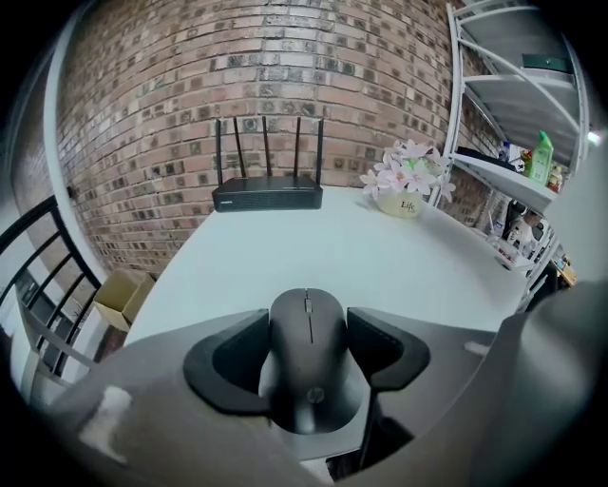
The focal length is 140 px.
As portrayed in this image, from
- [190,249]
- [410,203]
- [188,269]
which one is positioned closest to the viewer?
[188,269]

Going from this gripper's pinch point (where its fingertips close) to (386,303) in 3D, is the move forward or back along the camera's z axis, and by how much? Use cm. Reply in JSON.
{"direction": "forward", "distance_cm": 2.5}

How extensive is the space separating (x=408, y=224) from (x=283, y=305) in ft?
1.136

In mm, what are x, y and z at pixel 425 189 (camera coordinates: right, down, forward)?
(240, -99, 235)

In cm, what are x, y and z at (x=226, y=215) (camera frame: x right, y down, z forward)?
(-16.9, -4.9, 27.8)

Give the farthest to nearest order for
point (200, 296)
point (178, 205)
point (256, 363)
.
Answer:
point (178, 205), point (200, 296), point (256, 363)

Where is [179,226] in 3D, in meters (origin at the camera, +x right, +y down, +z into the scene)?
(-0.596, -0.055, 0.540)

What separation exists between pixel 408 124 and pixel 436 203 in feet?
1.380

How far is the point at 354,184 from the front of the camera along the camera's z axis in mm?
560

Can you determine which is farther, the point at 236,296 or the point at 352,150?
the point at 352,150

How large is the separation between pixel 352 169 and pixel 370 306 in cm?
53.6

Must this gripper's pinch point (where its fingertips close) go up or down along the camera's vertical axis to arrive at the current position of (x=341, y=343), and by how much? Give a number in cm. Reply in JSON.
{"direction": "down", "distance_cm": 1.7}

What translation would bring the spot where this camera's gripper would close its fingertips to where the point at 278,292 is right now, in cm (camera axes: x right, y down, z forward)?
(-3.7, 0.2, 3.2)

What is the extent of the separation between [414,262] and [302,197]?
0.246m

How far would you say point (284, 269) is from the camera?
0.558 feet

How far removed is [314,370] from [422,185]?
1.127 ft

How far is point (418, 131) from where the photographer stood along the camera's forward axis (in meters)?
0.448

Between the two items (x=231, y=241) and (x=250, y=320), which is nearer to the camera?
(x=250, y=320)

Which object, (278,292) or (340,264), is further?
(340,264)

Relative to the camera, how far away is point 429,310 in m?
0.124

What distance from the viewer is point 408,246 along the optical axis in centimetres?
22.7

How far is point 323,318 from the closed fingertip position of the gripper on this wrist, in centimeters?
1.8

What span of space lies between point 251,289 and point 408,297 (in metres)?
0.177

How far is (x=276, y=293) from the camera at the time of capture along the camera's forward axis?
0.462ft

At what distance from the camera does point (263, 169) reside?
1.586 ft

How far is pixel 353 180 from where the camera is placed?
55.1cm

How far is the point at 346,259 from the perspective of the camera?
193 mm
